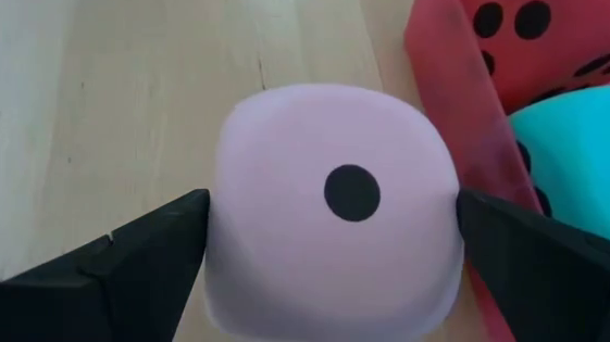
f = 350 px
Prompt: Swiping on a touchscreen showing this image from the pink die near 334,260 straight over to the red die near 559,5, would the swipe go right or left?
(A) right (B) left
Response: A

Prompt: In a Cartesian frame with y pointing up over the image, would subtracting the y of the red die near 559,5 from the y of the pink die near 334,260 give a positive or negative number?
(A) positive (B) negative
Response: B

Prompt: If the pink die near 334,260 and the red die near 559,5 swapped places, which one would move rightward in the picture, the red die near 559,5 or the pink die near 334,260?
(A) the pink die (B) the red die
Response: A

Prompt: Suppose someone insists the red die near 559,5 is not closer to the camera than the pink die near 334,260. Are they right or wrong?
(A) wrong (B) right
Response: B

Prompt: Would the red die near 559,5 lead if the red die near 559,5 and the pink die near 334,260 got reeled in toward the camera together?
(A) no (B) yes
Response: A

